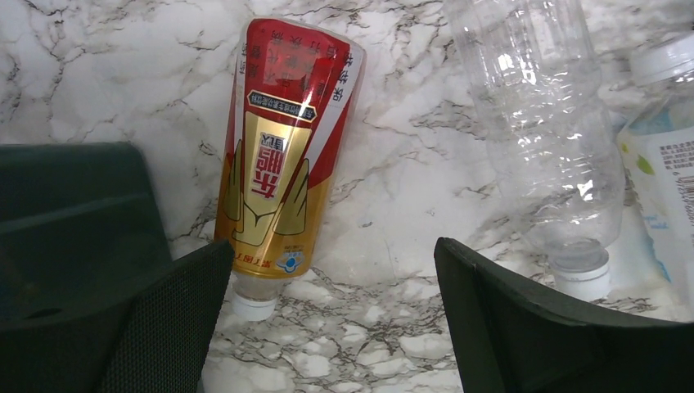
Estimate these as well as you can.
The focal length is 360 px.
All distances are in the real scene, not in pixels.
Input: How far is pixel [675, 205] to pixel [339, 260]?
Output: roughly 20.5 cm
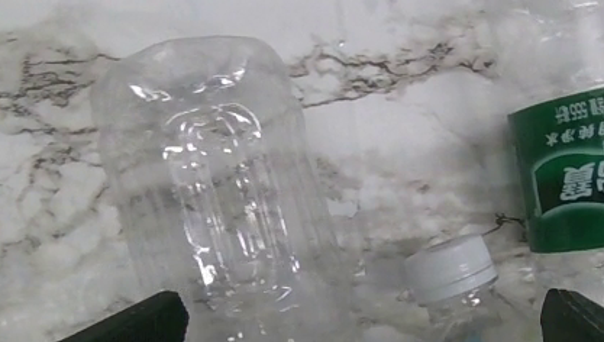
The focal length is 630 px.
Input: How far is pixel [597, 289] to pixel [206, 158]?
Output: roughly 15.1 cm
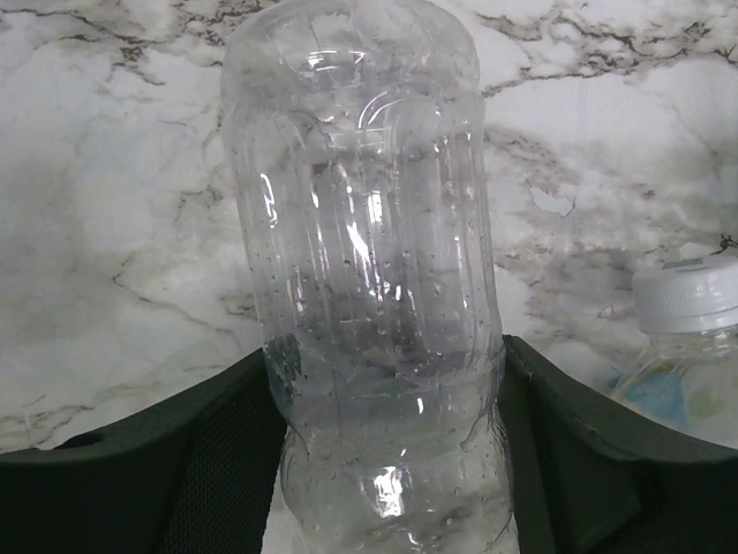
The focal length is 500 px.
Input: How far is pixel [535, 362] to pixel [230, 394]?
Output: roughly 6.7 cm
